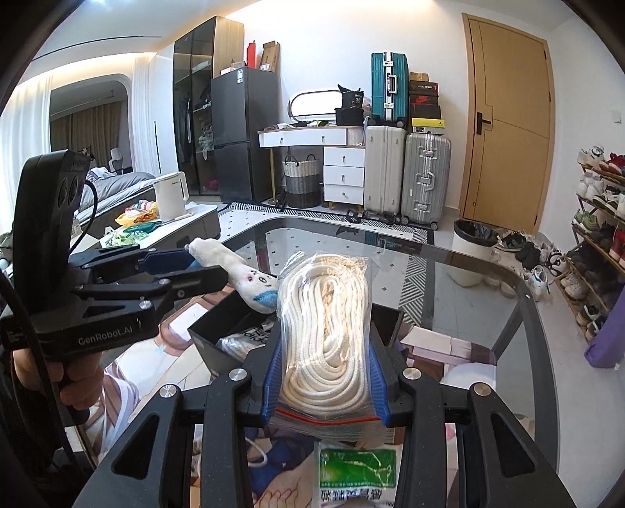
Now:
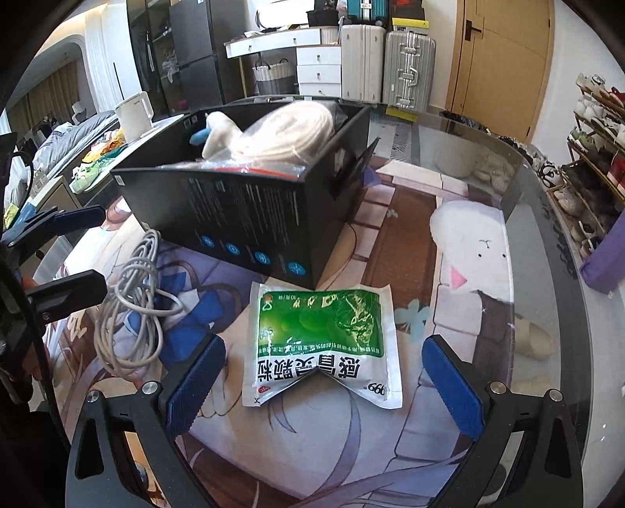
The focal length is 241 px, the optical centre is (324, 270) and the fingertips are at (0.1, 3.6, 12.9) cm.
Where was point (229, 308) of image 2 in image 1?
[296, 454]
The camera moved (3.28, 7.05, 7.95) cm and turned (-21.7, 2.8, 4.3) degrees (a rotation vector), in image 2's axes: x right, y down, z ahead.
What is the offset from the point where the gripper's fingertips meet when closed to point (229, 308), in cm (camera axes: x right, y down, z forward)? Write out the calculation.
Same point in image 1: (296, 454)
Lens distortion: large, but it has little effect on this depth
With the camera's turn undone = (296, 454) rotated by (21.7, -2.8, -4.3) degrees = (298, 340)
Disparity in x = 298 - 229 = 69 px
Pixels from centre = 298 - 324 = -26 px
Depth = (focal length · move right - pixels from centre · move ahead) / disparity = (241 · 3.28 - (-26) · 7.95) / 69 = (790.48 - (-206.7)) / 69 = 997.18 / 69 = 14.5 cm
Right of the camera ≈ -6.0 cm
Down from the camera ≈ 2.4 cm
From the fingertips = (right, down, depth) - fingertips = (-6.0, 2.4, 14.5) - (0.1, 3.6, 12.9) = (-6.1, -1.2, 1.6) cm
Between the fingers? no
